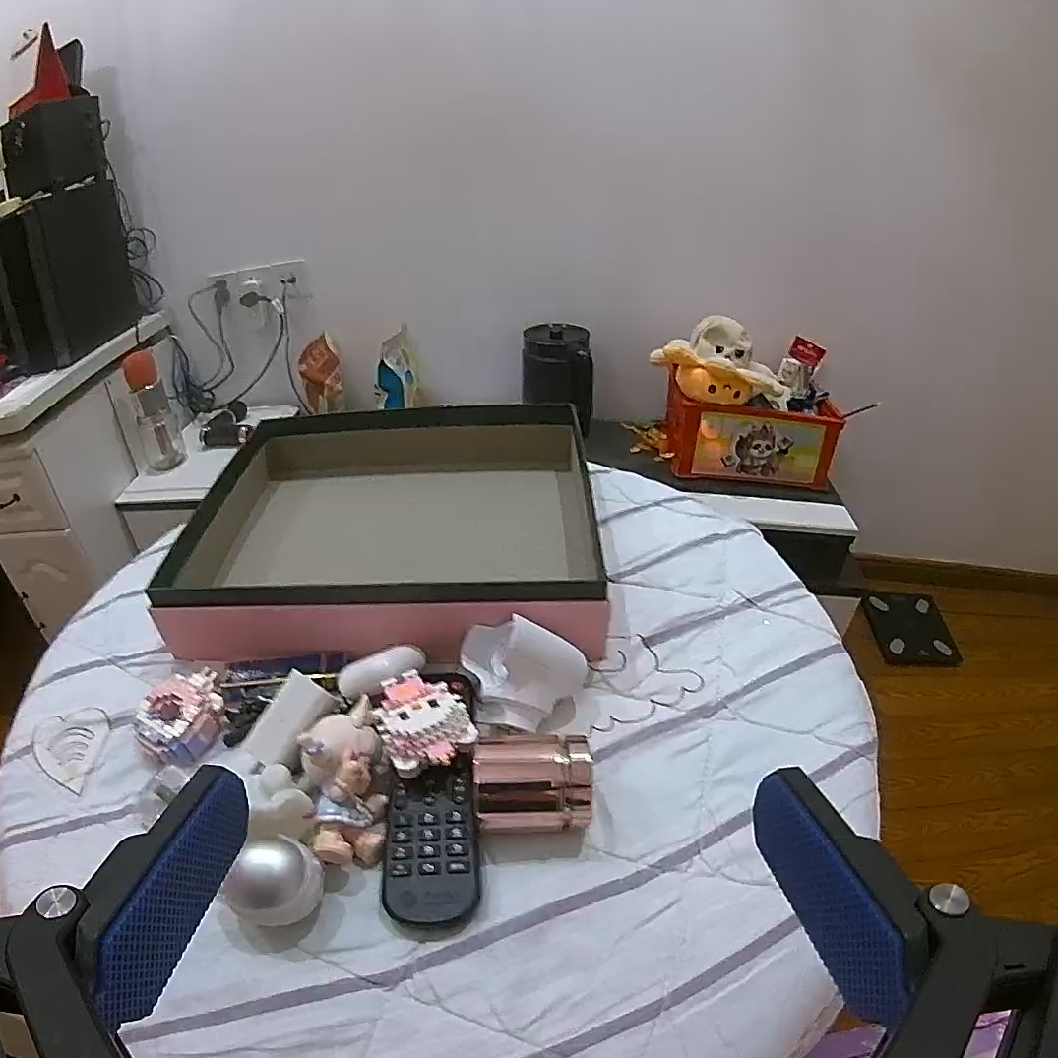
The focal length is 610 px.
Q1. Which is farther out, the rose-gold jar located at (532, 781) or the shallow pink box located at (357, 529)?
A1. shallow pink box

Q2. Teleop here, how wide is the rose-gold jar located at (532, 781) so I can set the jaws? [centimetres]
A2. 5.1

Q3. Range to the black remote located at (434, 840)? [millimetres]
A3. 263

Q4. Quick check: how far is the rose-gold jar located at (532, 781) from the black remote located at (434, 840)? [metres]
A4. 0.054

